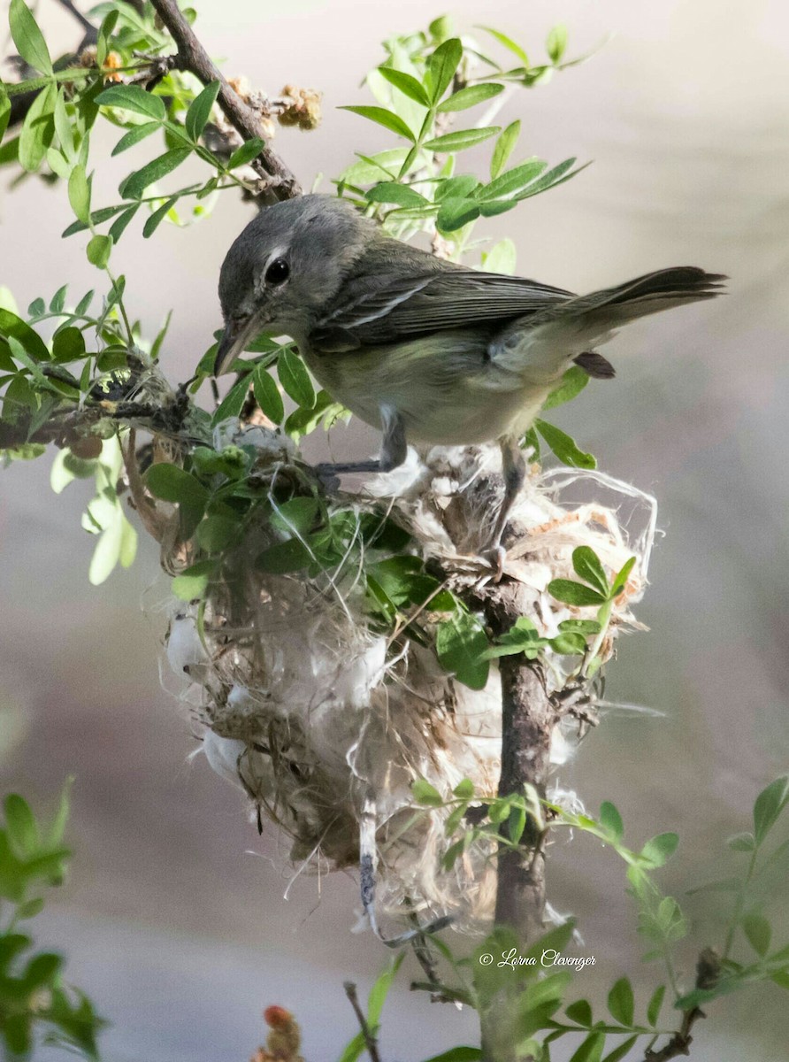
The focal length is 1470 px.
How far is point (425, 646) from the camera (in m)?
0.32
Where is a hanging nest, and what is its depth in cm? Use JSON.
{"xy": [371, 664], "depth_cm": 30.9}
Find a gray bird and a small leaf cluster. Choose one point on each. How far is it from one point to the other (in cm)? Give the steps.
Gray bird: pixel (423, 327), depth ≈ 34.2 cm
Small leaf cluster: pixel (434, 145), depth ≈ 31.7 cm
Difference in the image plane ≈ 3.6 cm
Depth difference = 34.2 − 31.7 = 2.5 cm
Total distance = √(difference in the image plane² + depth difference²) = √(3.6² + 2.5²) = 4.4 cm
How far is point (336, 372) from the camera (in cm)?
35.0
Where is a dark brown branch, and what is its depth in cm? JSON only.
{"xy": [522, 763], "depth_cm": 30.7}
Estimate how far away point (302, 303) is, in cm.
36.0
